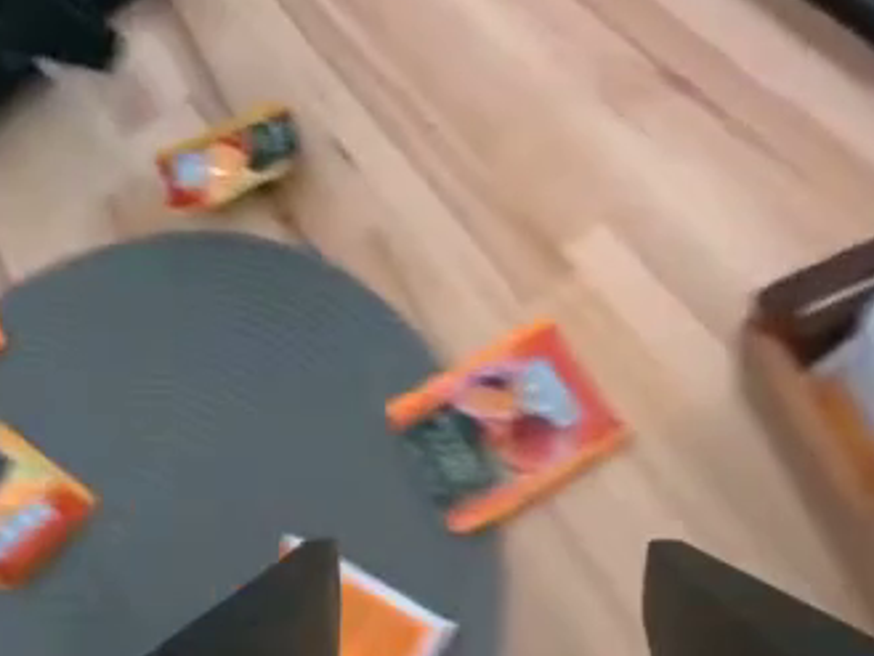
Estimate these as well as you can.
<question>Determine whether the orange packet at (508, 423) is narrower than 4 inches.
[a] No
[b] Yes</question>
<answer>b</answer>
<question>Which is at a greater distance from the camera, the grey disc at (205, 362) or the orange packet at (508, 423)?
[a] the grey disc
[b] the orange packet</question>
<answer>a</answer>
